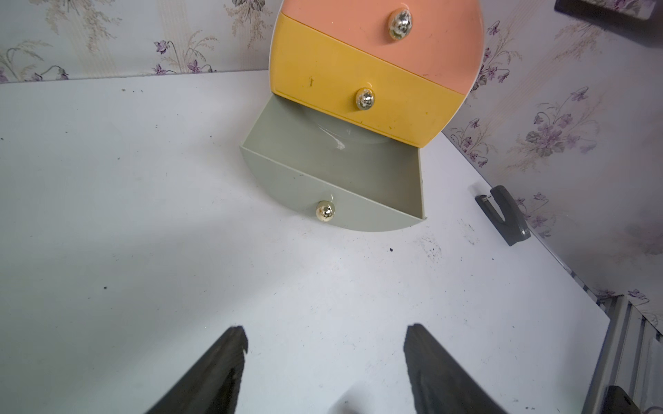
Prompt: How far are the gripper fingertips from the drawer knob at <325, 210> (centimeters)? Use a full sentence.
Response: The separation between the fingertips and the drawer knob at <325, 210> measures 17.7cm.

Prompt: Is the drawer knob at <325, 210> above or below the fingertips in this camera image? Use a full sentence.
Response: The drawer knob at <325, 210> appears above the fingertips in the camera image.

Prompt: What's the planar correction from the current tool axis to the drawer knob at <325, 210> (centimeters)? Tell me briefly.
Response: Move the gripper 0.2cm to the left and 3.9cm down.

